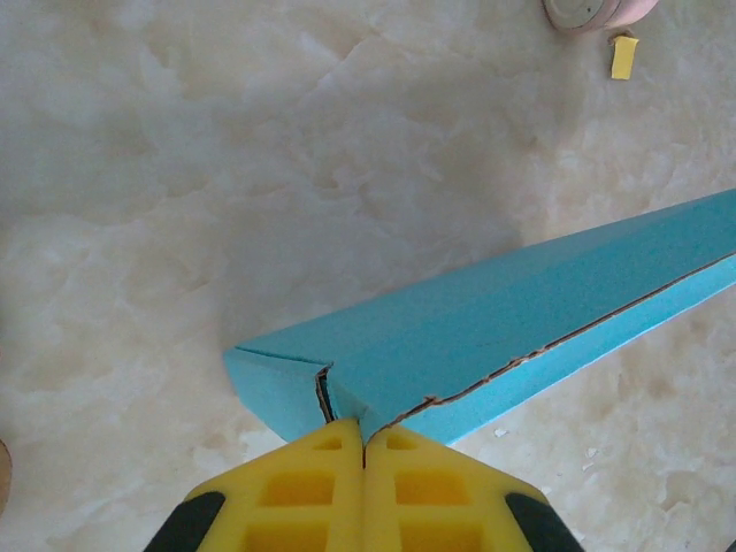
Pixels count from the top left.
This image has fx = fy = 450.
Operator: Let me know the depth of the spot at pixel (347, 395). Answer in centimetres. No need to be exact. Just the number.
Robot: 10
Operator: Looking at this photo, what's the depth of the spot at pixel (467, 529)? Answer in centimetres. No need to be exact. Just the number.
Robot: 6
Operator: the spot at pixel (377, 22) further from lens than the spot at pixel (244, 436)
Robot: Yes.
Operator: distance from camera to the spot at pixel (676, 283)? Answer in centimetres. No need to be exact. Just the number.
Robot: 13
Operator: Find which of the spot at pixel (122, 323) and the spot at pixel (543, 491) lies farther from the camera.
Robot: spot at pixel (543, 491)
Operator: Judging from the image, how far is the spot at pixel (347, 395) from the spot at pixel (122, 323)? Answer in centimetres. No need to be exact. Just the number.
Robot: 14
